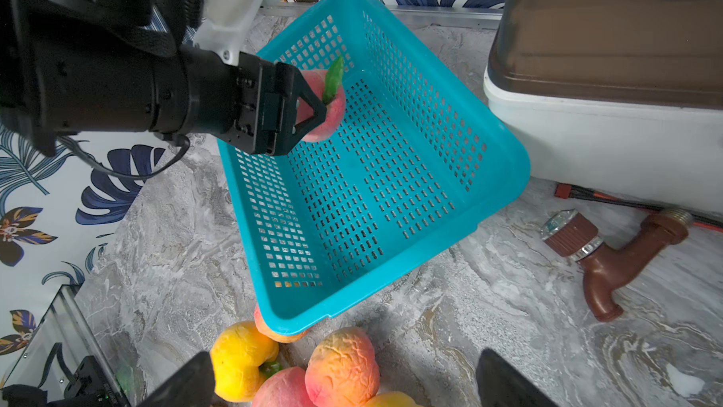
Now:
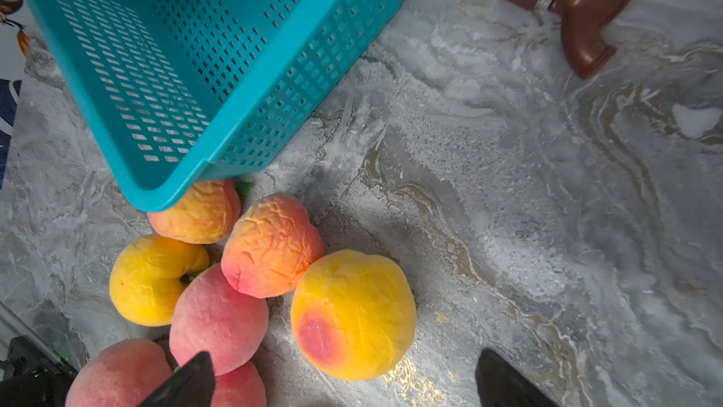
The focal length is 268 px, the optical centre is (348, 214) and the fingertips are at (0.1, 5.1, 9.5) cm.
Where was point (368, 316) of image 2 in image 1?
out of view
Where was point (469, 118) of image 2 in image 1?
[509, 314]
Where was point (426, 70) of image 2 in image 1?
[480, 265]
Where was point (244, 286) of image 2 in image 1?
[320, 401]
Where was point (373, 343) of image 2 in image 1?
out of view
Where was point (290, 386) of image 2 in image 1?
out of view
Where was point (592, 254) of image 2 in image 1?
out of view
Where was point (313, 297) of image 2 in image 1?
out of view
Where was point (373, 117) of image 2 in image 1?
[434, 284]
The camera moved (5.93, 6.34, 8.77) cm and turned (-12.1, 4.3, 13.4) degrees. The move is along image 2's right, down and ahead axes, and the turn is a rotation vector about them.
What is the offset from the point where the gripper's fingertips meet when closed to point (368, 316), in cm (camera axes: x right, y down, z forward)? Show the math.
Same point in image 1: out of view, so can't triangulate
Estimated depth ≈ 14.8 cm
Right of the camera ≈ 1.1 cm
Down from the camera ≈ 5.3 cm
From the fingertips = (right, down, depth) - fingertips = (1.1, 5.3, 14.8) - (0.1, 5.1, 9.5) = (1.0, 0.2, 5.3) cm
Between the fingers? no
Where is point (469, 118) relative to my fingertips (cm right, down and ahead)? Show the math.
Same point in image 1: (509, 314)
Lens distortion: small, but non-square pixels can throw off triangulation
Estimated depth ≈ 19.8 cm
Right of the camera ≈ 9.0 cm
Down from the camera ≈ -6.6 cm
From the fingertips = (right, down, depth) - fingertips = (9.0, -6.6, 19.8) - (0.1, 5.1, 9.5) = (8.9, -11.7, 10.3) cm
Between the fingers? no
